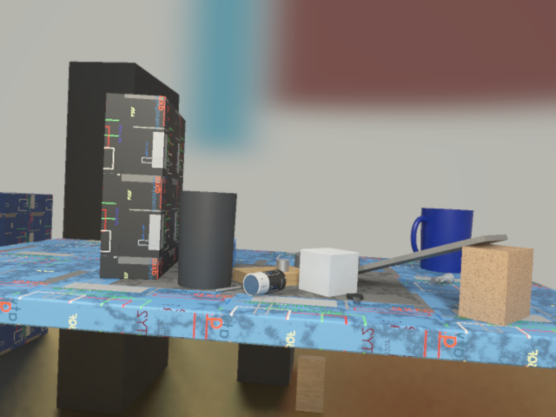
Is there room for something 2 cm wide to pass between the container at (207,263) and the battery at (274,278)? yep
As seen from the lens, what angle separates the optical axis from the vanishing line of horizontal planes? roughly 1 degree
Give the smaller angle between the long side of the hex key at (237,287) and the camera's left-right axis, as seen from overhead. roughly 46 degrees
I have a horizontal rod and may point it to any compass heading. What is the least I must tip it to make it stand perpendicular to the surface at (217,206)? roughly 1 degree
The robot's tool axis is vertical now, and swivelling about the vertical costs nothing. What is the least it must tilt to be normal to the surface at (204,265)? roughly 89 degrees
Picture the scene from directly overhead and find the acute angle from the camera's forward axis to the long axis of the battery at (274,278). roughly 38 degrees
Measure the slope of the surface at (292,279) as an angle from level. roughly 90 degrees
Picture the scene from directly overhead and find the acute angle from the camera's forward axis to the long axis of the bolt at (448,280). roughly 50 degrees
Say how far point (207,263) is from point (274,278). roughly 8 cm
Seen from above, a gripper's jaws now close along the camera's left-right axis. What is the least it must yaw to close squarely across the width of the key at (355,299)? roughly 5 degrees
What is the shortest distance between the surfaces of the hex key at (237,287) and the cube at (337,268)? roughly 7 cm
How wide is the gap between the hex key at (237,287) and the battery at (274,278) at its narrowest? roughly 2 cm
